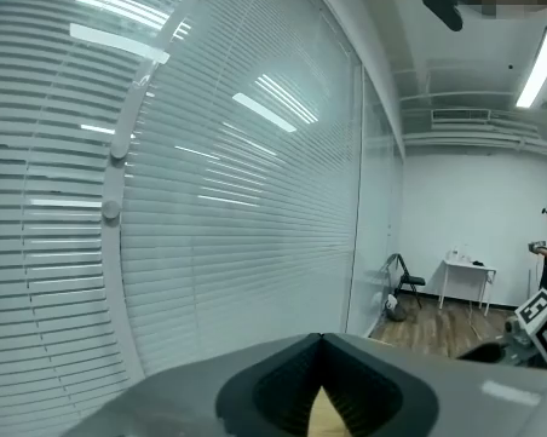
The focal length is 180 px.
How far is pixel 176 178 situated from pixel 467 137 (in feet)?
11.664

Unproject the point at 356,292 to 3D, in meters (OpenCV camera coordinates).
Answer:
(0.583, 0.532, 1.152)

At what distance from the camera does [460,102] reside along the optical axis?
1.720m

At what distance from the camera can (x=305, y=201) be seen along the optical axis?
27.24 inches

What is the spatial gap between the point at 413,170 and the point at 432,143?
1.927ft

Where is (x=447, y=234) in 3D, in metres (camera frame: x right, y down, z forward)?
(2.858, 0.192, 2.197)

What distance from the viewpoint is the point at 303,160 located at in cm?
67.4

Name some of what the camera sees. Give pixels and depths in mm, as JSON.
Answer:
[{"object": "white desk", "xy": [464, 265], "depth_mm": 1755}, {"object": "chair", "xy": [406, 279], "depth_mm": 2266}]

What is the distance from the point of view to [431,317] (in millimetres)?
1669

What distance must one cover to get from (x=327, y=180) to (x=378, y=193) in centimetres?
91.6

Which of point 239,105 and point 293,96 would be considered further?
point 293,96

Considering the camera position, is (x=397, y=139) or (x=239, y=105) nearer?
(x=239, y=105)

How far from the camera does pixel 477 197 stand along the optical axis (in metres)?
1.894

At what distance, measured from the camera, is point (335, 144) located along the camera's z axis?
848 mm

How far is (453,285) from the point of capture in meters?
2.006

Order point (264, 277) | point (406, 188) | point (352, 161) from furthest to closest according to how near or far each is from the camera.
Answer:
1. point (406, 188)
2. point (352, 161)
3. point (264, 277)

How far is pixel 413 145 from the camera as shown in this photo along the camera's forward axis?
8.646 feet

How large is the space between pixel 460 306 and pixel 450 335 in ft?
3.757
